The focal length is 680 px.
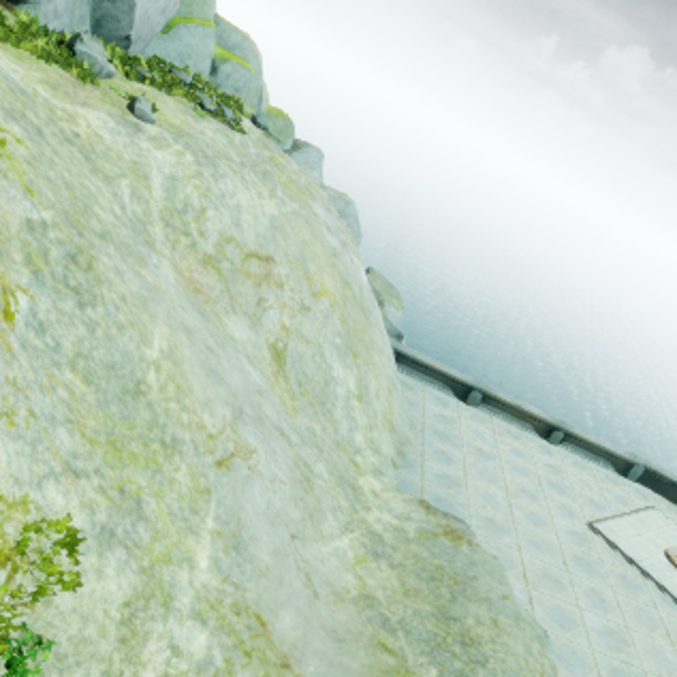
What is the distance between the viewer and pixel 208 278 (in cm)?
1564

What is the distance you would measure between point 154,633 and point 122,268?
5.86 metres

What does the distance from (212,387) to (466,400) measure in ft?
49.8

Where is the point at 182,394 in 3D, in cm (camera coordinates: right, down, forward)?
(-246, 98, 1161)

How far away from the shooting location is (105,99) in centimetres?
1707

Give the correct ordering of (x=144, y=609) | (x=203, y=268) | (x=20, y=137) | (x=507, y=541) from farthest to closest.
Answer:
(x=507, y=541) → (x=203, y=268) → (x=20, y=137) → (x=144, y=609)

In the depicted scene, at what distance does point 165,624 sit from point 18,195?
6168mm

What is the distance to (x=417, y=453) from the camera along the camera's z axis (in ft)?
66.1

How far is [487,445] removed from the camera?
907 inches

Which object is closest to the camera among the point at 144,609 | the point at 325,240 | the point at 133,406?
the point at 144,609

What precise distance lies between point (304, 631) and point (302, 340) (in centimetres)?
839

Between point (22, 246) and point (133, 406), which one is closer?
point (22, 246)

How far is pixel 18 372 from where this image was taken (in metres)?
8.90

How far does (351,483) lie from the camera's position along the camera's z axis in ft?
51.6

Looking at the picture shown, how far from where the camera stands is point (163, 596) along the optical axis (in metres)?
9.34

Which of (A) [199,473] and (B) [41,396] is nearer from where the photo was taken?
(B) [41,396]

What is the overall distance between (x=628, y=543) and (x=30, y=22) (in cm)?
2140

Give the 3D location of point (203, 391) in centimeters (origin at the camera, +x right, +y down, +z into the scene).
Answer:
(-223, 99, 1216)

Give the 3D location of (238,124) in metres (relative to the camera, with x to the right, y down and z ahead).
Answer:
(-2.76, -6.10, 21.99)

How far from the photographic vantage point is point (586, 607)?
15948mm

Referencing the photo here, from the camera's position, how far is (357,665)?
10584 mm

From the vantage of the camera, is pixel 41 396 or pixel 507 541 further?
pixel 507 541

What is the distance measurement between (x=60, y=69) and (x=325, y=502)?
11039mm
